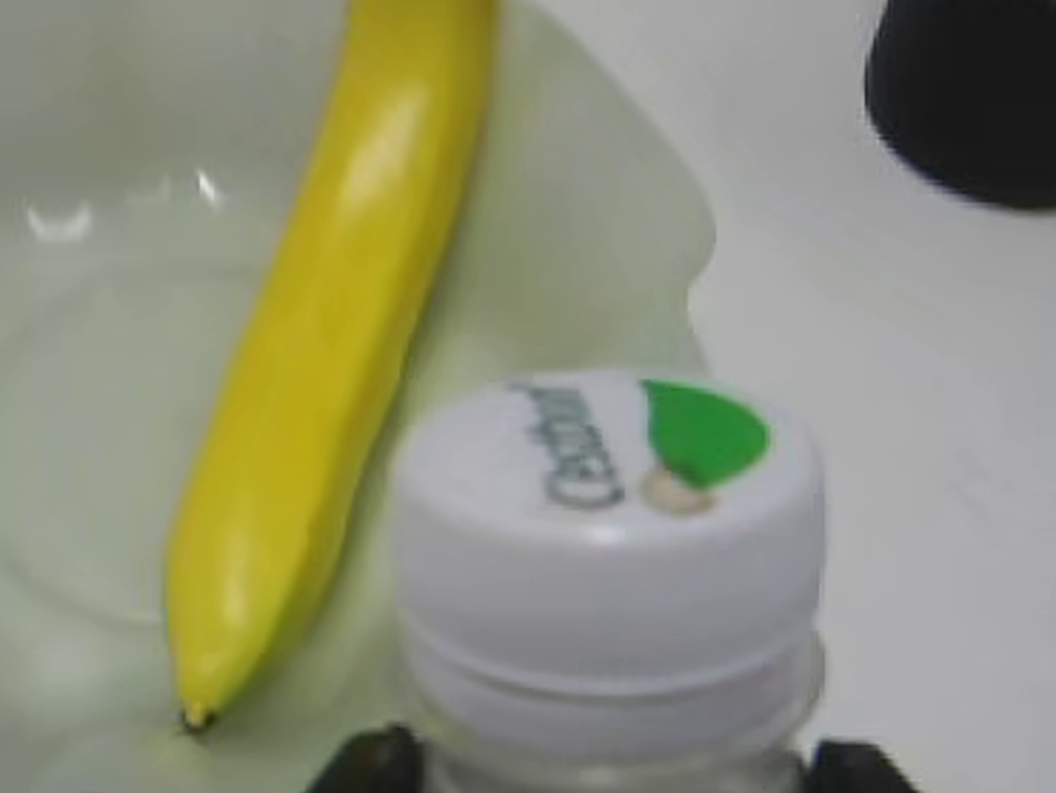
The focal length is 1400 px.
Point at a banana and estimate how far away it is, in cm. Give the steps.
Pixel: (323, 352)
Edge pixels: (273, 264), (420, 308)
Size in pixels = √((420 - 273)² + (308 - 264)²) = 153 px
True size ≈ 3.0 cm
Distance = focal length · true size / size in pixels = 1400 · 3.0 / 153 = 27.5 cm
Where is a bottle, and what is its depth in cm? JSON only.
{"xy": [609, 531], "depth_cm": 8.8}
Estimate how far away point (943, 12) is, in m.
0.341
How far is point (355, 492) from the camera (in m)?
0.292
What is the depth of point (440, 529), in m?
0.092
